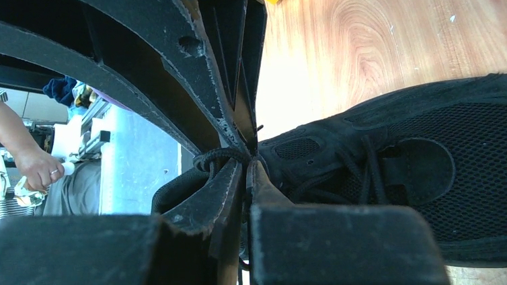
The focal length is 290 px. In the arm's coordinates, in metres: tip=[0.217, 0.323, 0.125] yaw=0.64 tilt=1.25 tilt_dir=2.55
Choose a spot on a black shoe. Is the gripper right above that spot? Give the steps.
Black shoe: pixel (435, 148)
Going straight down, the gripper lands at: (278, 166)
Gap right in the picture ≈ 0.078 m
Gap up in the picture ≈ 0.002 m
Picture right, in the arm's axes = (cos(yaw), sin(yaw)) = (cos(0.64), sin(0.64)) = (0.802, 0.597)
Picture up, in the arm's axes = (-sin(yaw), cos(yaw)) = (-0.597, 0.802)
Move = gap right × picture right + gap up × picture up = 0.078 × (0.802, 0.597) + 0.002 × (-0.597, 0.802) = (0.061, 0.048) m
Target = tip + move = (0.217, 0.323) + (0.061, 0.048) = (0.278, 0.371) m
Length of the move = √(0.061² + 0.048²) = 0.078 m
Lined up (within 0.02 m)? 0.078 ≥ 0.02, so no
